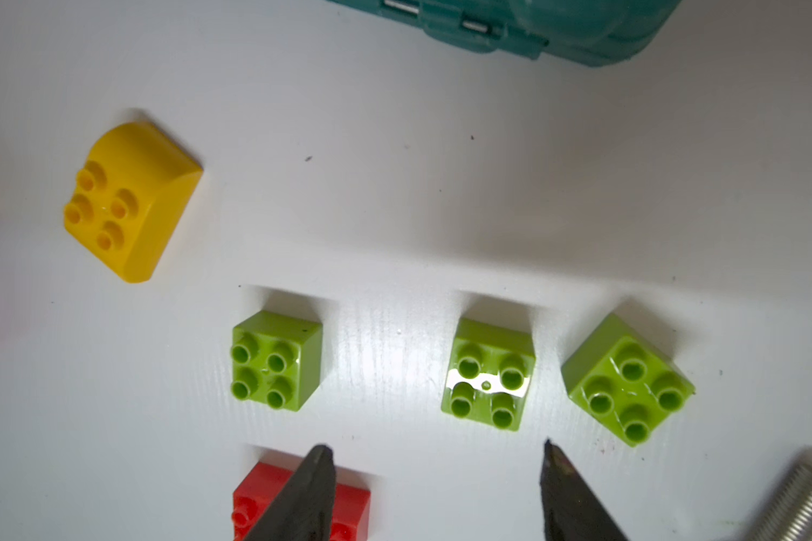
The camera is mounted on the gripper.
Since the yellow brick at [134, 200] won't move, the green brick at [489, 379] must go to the left in the image to meet it.
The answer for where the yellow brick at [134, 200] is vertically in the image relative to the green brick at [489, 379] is up.
